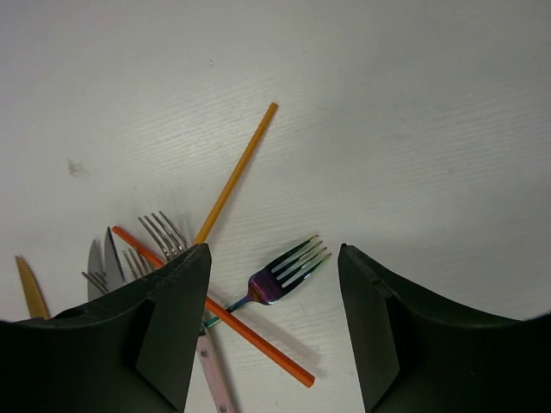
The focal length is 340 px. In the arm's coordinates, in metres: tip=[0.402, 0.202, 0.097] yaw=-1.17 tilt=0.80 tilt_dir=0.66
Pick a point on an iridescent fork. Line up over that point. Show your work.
Iridescent fork: at (278, 280)
Where the gripper would land: (306, 224)
Error right in the picture: about -0.016 m
Error up in the picture: about -0.036 m
Picture right, in the arm's axes = (cos(yaw), sin(yaw)) = (cos(-1.17), sin(-1.17)) = (0.390, -0.921)
Picture up, in the arm's axes = (-sin(yaw), cos(yaw)) = (0.921, 0.390)
Move = error right * picture right + error up * picture up = -0.016 * (0.390, -0.921) + (-0.036) * (0.921, 0.390) = (-0.039, 0.001) m
Target = tip + move = (0.402, 0.202) + (-0.039, 0.001) = (0.363, 0.203) m
Distance to move = sqrt((-0.039)^2 + 0.001^2) = 0.039 m
Lined up before moving (within 0.02 m)? 0.039 >= 0.02, so no
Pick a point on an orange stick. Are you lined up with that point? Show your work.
Orange stick: at (259, 344)
Where the gripper would land: (306, 224)
Error right in the picture: about -0.031 m
Error up in the picture: about -0.085 m
Picture right, in the arm's axes = (cos(yaw), sin(yaw)) = (cos(-1.17), sin(-1.17)) = (0.390, -0.921)
Picture up, in the arm's axes = (-sin(yaw), cos(yaw)) = (0.921, 0.390)
Move = error right * picture right + error up * picture up = -0.031 * (0.390, -0.921) + (-0.085) * (0.921, 0.390) = (-0.090, -0.005) m
Target = tip + move = (0.402, 0.202) + (-0.090, -0.005) = (0.312, 0.197) m
Distance to move = sqrt((-0.090)^2 + (-0.005)^2) = 0.090 m
Lined up (within 0.02 m)? 0.090 >= 0.02, so no
